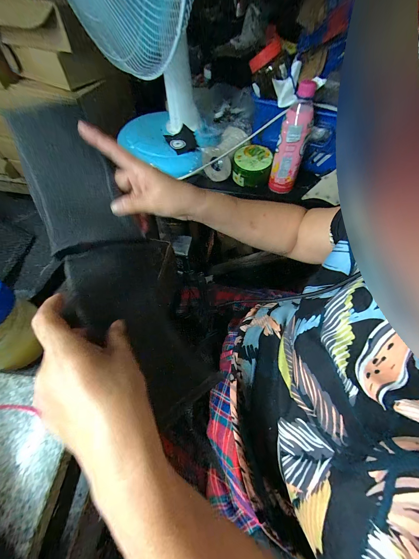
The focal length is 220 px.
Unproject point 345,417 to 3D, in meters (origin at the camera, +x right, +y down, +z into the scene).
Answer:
(0.111, 0.113, 0.178)

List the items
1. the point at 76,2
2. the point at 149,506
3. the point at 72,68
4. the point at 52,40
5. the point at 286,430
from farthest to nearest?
the point at 72,68, the point at 52,40, the point at 76,2, the point at 286,430, the point at 149,506

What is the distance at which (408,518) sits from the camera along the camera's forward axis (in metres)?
0.126

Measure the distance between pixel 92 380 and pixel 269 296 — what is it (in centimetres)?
39.0

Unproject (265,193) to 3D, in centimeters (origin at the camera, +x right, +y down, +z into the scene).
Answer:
(14.8, -22.6, 57.3)

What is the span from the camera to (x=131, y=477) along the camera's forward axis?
131 mm

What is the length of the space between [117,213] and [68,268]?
4.11 inches

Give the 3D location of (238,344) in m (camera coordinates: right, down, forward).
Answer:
(0.043, 0.098, 0.327)

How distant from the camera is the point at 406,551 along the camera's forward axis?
0.408 ft

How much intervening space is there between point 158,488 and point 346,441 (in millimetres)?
140

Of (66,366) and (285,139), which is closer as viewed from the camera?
(66,366)

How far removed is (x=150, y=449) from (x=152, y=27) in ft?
1.726

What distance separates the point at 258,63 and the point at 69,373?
64.3cm

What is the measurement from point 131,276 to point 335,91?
0.540 m

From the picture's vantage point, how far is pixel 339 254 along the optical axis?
0.826 feet

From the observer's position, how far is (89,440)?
0.139 metres

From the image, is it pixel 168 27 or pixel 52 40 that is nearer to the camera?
pixel 168 27

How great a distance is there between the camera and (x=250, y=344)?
12.32 inches

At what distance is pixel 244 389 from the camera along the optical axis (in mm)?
282

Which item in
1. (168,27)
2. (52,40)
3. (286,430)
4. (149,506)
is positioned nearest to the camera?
(149,506)

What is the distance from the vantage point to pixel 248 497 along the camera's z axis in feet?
0.833

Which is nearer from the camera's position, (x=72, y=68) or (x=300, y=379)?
(x=300, y=379)

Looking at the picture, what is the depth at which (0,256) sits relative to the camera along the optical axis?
28.3cm
